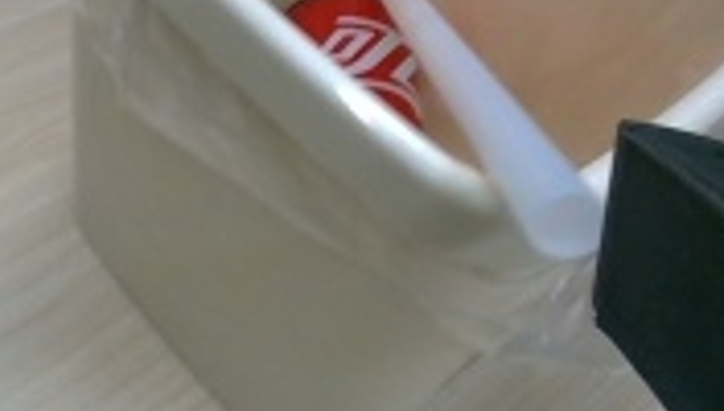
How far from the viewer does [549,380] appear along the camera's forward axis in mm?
329

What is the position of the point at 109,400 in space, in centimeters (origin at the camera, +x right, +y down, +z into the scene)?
(-7.8, 6.0, 27.4)

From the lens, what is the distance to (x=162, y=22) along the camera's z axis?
0.630 ft

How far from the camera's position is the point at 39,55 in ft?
1.147

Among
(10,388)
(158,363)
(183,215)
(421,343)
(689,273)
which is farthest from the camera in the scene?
(158,363)

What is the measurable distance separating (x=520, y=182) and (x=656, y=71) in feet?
0.508

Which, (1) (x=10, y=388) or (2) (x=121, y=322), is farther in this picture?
(2) (x=121, y=322)

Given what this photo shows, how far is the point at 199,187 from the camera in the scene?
225 mm

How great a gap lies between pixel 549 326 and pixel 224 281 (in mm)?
83

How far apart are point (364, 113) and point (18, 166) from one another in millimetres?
194

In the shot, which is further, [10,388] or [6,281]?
[6,281]

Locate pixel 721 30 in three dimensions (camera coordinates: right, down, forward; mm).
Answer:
(101, -51, 271)

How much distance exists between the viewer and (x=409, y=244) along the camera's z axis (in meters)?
0.181

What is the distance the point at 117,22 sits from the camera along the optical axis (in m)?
0.201

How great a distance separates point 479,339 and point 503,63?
0.153 metres

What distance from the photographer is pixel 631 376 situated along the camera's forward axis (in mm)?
341

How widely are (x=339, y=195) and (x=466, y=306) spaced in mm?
34

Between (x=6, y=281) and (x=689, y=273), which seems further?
(x=6, y=281)

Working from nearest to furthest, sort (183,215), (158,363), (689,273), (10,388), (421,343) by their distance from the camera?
(689,273)
(421,343)
(183,215)
(10,388)
(158,363)

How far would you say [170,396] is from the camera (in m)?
0.281

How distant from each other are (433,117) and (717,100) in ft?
0.543

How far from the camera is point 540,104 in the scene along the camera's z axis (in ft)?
1.088

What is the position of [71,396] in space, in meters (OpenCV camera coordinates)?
(-0.089, 0.059, 0.271)
